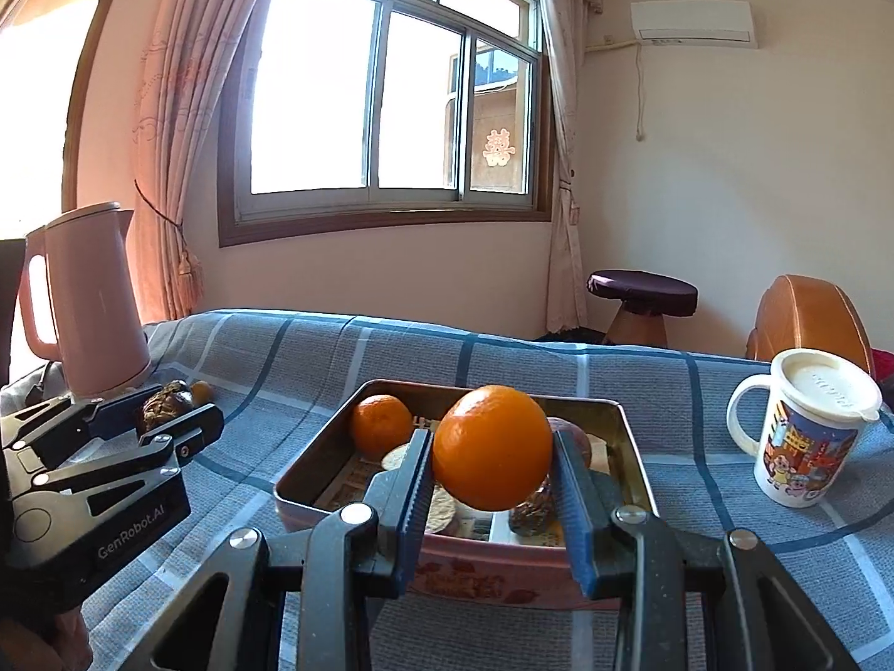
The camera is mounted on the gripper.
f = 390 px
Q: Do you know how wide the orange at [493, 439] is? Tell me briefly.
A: Looks like 3.6 centimetres.
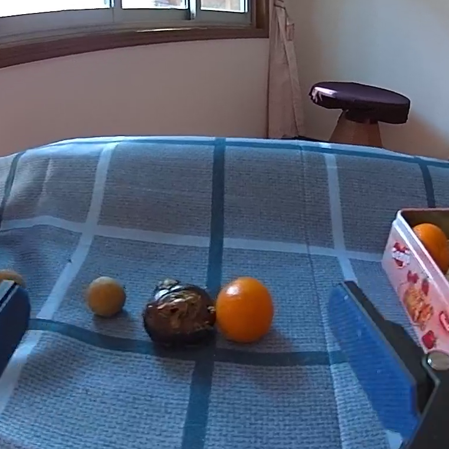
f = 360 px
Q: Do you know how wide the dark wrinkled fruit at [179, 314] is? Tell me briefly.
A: Looks like 4.1 centimetres.
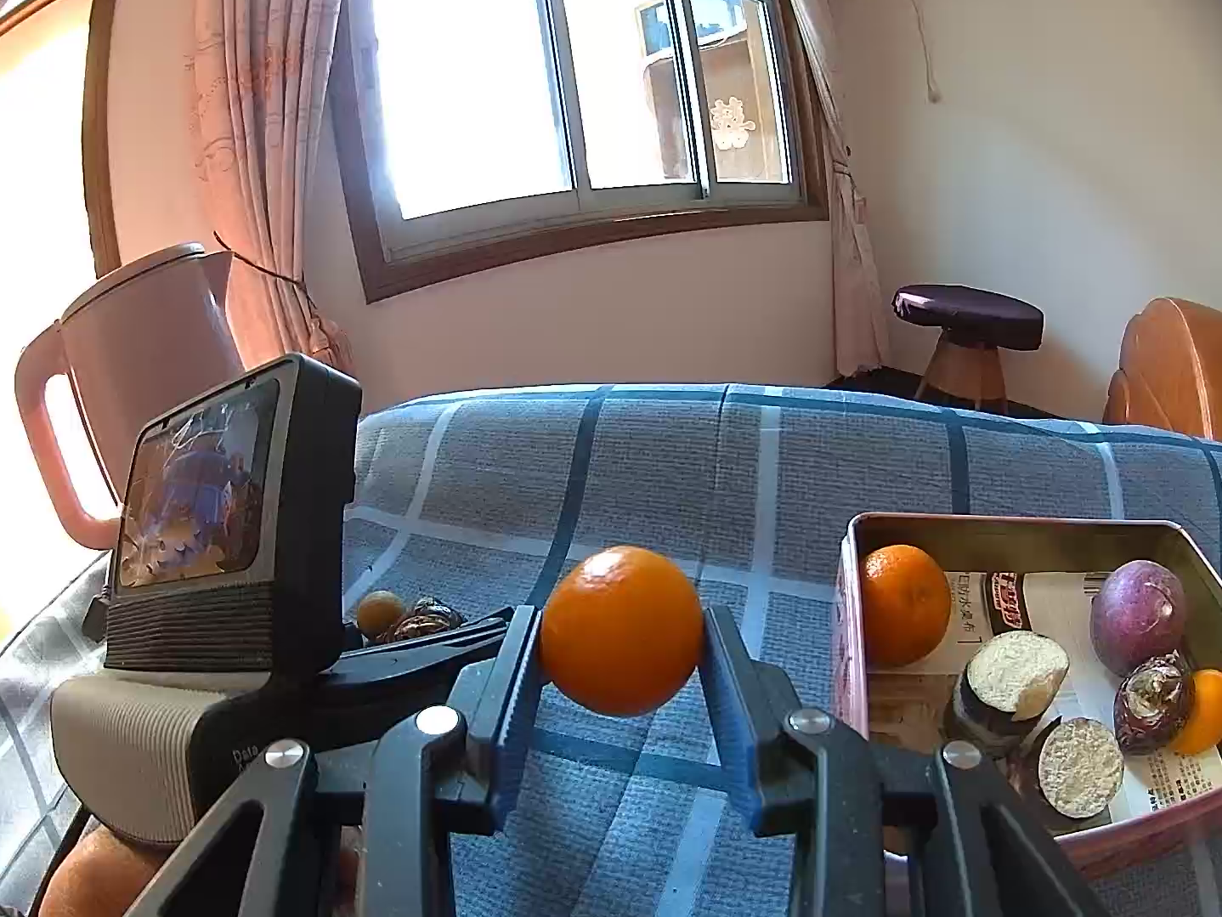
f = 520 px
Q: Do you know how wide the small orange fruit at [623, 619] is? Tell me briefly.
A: Looks like 3.6 centimetres.
